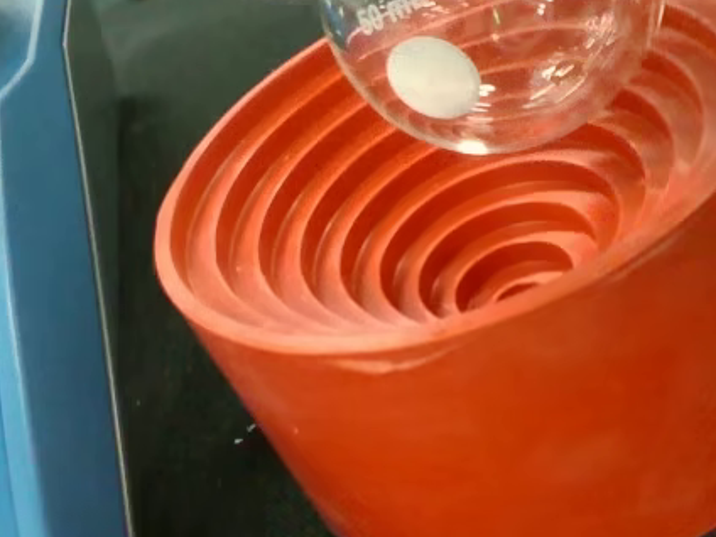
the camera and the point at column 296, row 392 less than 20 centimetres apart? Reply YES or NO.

YES.

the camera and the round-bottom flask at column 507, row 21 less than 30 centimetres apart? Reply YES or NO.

YES.

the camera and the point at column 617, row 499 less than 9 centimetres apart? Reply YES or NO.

NO.

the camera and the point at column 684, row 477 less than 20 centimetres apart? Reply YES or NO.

YES.

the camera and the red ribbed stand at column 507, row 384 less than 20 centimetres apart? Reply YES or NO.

YES.

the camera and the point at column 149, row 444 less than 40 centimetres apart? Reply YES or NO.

YES.

